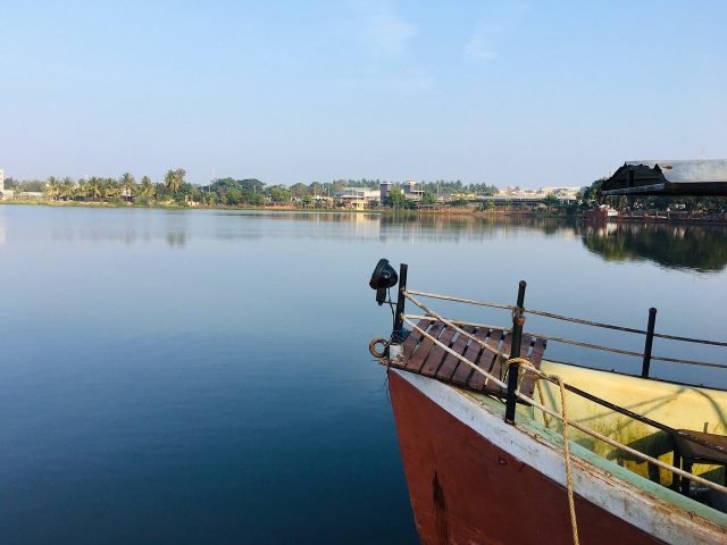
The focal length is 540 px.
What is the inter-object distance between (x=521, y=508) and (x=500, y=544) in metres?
0.62

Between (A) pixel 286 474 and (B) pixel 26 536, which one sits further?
(A) pixel 286 474

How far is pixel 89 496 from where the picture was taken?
7.89 metres

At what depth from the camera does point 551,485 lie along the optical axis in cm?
436

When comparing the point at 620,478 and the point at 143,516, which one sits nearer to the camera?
the point at 620,478

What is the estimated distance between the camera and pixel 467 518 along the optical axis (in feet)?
17.8

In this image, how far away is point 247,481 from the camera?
27.6 feet

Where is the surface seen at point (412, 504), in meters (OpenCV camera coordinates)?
(0.59, 2.75, 6.38)

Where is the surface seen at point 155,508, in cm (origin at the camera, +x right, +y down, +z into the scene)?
(-297, 336, 766)

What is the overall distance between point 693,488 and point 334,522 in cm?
447

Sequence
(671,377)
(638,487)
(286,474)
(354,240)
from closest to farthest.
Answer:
(638,487), (286,474), (671,377), (354,240)

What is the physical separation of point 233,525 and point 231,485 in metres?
0.98

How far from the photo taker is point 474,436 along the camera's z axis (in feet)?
16.4

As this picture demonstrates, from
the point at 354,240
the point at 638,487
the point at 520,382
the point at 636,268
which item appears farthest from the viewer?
the point at 354,240

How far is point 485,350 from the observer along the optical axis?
19.6 ft

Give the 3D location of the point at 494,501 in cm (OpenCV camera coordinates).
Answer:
(121, 212, 498)

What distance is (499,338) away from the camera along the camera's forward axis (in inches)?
253

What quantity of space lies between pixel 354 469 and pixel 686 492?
4904 millimetres

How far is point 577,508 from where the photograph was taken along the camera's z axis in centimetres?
422

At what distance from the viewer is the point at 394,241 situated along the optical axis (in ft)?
192

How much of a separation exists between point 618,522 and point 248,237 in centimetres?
5533

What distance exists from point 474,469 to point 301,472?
437cm
